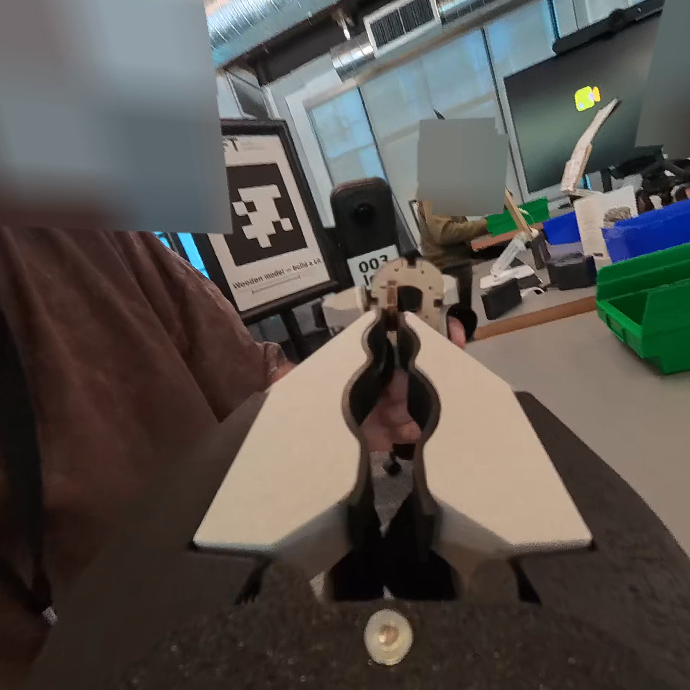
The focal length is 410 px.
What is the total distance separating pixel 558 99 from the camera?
3205 millimetres

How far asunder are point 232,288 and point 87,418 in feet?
1.308

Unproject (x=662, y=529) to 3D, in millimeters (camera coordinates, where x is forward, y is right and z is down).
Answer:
(59, 52, 30)

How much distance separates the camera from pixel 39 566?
240 millimetres

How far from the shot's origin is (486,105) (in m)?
4.671

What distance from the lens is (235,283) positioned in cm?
66.7

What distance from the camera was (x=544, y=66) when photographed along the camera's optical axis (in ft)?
10.457

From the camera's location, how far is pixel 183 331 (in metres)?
0.417

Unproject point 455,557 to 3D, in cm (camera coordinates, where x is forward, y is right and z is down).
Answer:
(6.8, 2.0, 3.7)

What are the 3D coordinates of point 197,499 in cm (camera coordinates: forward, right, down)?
(7.4, -2.5, 2.7)

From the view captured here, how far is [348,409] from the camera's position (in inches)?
3.61

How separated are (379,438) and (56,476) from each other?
0.194 metres

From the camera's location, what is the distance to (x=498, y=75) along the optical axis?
178.99 inches

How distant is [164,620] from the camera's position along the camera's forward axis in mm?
57

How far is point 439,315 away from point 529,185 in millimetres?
3942

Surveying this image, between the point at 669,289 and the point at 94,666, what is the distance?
50.2 cm

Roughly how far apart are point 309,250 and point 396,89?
16.852ft
